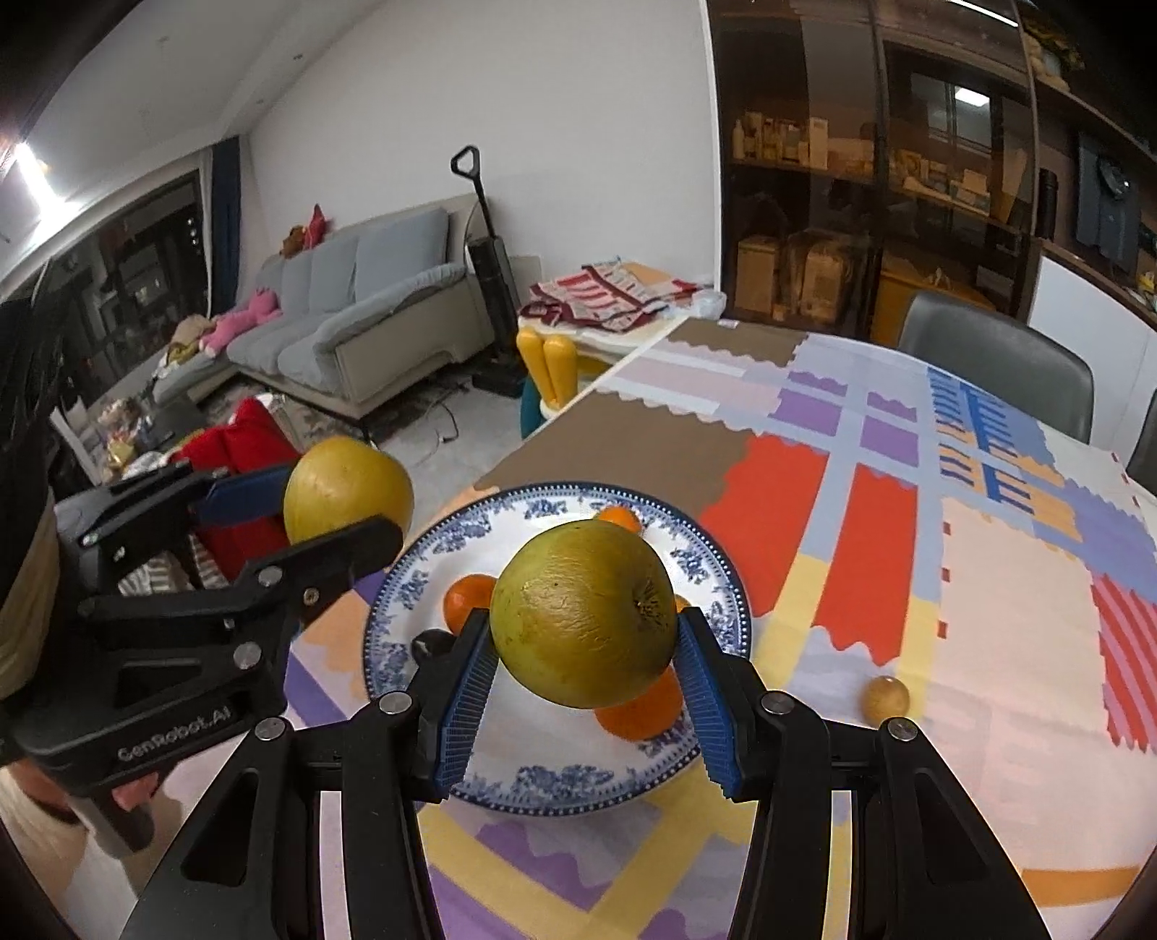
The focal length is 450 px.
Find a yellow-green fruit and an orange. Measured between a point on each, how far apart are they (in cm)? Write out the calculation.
Yellow-green fruit: pixel (584, 601), depth ≈ 9.6 cm
Orange: pixel (471, 592), depth ≈ 22.2 cm
Difference in the image plane ≈ 6.4 cm
Depth difference = 22.2 − 9.6 = 12.6 cm
Straight-line distance = √(difference in the image plane² + depth difference²) = √(6.4² + 12.6²) = 14.1 cm
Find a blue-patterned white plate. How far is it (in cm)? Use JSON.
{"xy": [544, 758], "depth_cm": 18.2}
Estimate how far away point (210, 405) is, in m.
2.524
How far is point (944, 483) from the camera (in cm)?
29.8
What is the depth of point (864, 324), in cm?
94.8
